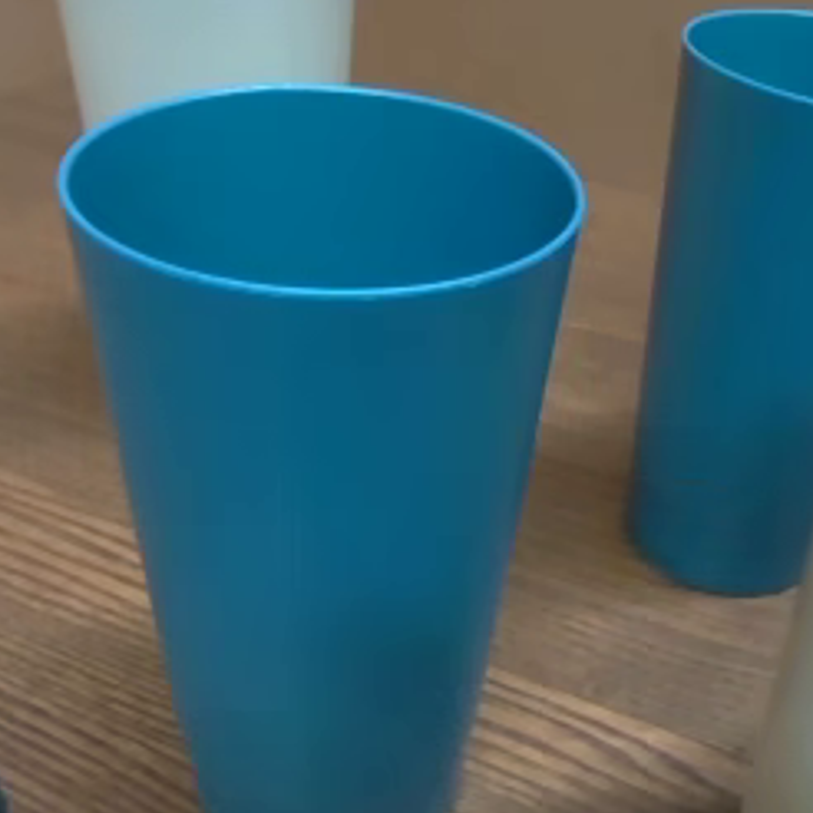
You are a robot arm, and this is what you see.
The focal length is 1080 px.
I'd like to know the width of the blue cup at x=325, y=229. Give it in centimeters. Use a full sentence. For the blue cup at x=325, y=229, the width is 7.3 centimeters.
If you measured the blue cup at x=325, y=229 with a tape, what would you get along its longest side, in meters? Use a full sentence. The true length of the blue cup at x=325, y=229, not its pixel size, is 0.164 meters.
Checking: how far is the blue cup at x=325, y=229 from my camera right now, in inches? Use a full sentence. The distance from the camera to the blue cup at x=325, y=229 is 9.3 inches.
